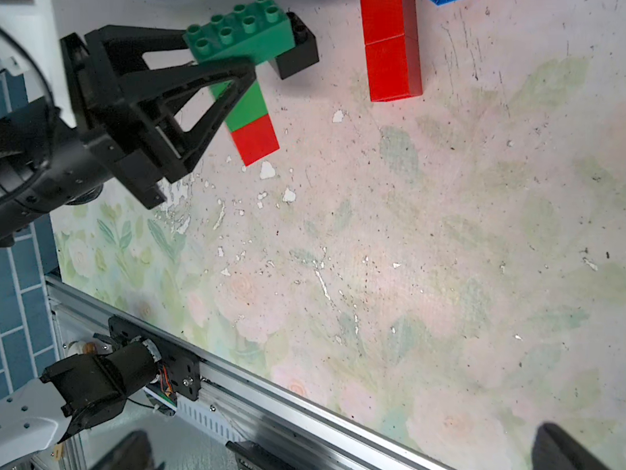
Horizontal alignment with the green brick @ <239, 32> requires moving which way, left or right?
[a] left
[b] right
[a]

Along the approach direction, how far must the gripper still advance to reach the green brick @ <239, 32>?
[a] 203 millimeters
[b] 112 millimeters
[a]

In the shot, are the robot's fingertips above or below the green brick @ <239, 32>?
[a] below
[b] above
[a]

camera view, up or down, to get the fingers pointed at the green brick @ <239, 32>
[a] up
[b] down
[a]

